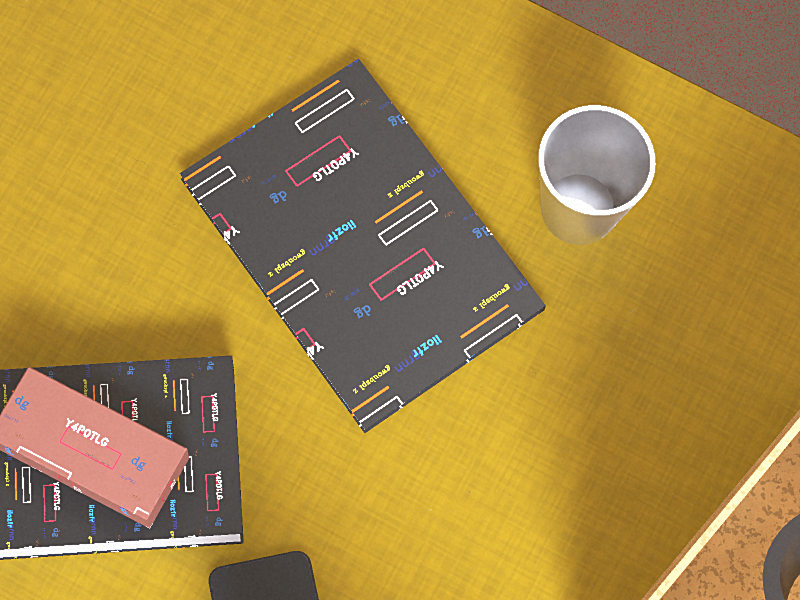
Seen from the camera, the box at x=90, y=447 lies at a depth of 4.5ft.
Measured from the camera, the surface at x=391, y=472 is 4.8ft away.
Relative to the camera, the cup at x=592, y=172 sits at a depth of 5.0ft.
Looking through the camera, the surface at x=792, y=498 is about 4.8ft away.
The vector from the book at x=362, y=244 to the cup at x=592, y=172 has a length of 0.6ft.
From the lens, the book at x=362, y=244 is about 4.9ft away.
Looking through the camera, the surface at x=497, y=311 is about 4.9ft away.
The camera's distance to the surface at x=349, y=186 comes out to 4.9ft.
